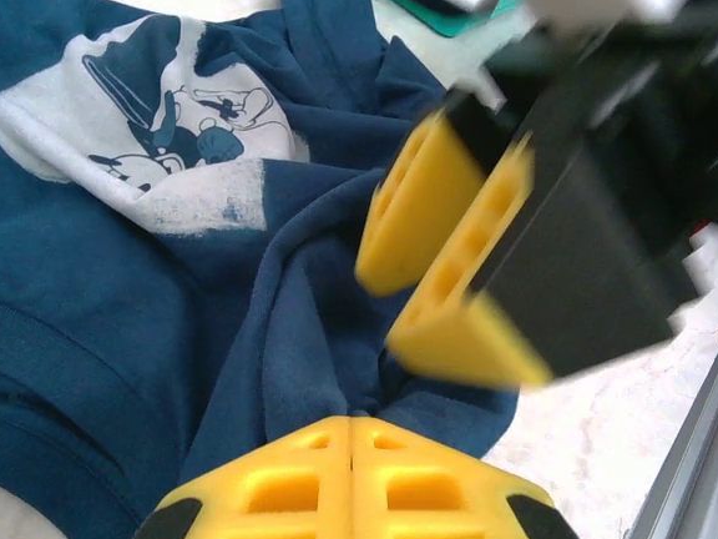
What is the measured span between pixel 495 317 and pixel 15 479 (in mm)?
170

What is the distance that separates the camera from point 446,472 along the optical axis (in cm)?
7.1

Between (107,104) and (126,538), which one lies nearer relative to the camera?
(126,538)

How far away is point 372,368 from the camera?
0.217 meters

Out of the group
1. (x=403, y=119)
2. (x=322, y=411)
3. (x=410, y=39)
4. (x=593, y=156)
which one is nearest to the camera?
(x=593, y=156)

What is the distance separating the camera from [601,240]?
0.109 metres

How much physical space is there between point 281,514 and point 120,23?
1.078ft

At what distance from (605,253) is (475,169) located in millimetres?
72

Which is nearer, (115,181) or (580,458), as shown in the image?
(115,181)

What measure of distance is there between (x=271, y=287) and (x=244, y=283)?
43 mm

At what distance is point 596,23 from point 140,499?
0.212 m

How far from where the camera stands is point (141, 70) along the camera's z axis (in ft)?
0.911

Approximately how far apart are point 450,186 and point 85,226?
0.519 feet

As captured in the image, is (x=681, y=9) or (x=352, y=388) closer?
(x=681, y=9)

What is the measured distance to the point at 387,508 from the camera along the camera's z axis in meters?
0.062

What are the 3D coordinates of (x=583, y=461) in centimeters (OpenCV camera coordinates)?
(11.6, 9.8, 25.4)

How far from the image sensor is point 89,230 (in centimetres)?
21.1

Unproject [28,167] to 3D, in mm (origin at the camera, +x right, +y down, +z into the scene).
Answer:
(-159, -49, 228)

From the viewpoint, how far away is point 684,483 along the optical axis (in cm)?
26.7

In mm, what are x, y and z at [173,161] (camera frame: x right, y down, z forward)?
(-99, -57, 257)

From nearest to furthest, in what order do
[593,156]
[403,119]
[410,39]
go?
[593,156], [403,119], [410,39]

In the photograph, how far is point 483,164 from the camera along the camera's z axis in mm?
173

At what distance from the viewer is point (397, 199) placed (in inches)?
6.77
